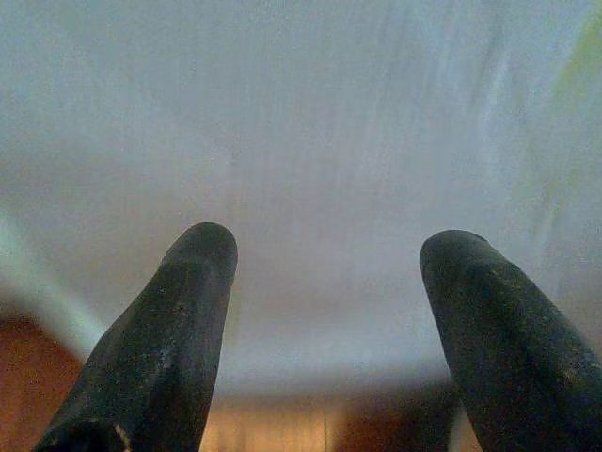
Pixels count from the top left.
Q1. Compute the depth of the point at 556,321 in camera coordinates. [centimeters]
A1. 6.1 cm

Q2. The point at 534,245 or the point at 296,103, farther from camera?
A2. the point at 534,245

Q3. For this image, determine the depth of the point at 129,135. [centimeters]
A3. 13.9 cm

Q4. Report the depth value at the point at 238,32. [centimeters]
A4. 11.6 cm

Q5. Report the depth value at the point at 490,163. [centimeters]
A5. 15.0 cm

